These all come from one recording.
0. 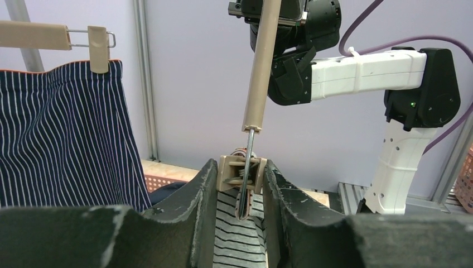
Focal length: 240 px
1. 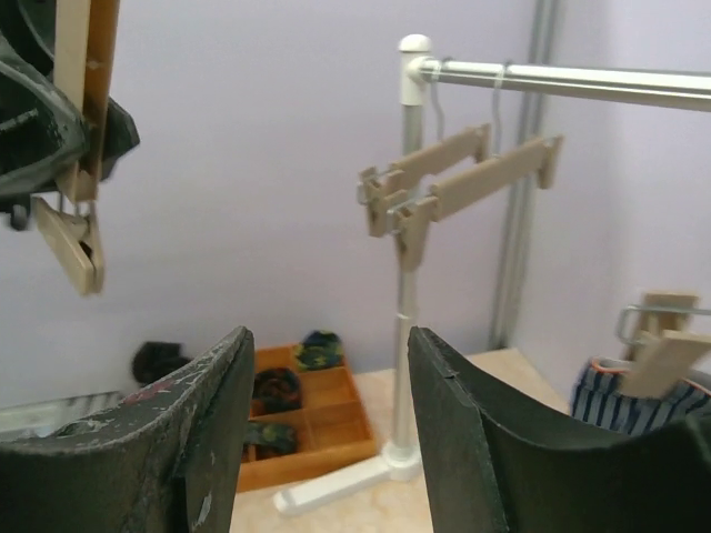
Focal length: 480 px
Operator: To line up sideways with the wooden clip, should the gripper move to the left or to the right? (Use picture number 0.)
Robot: left
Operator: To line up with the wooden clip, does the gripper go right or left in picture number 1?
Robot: right
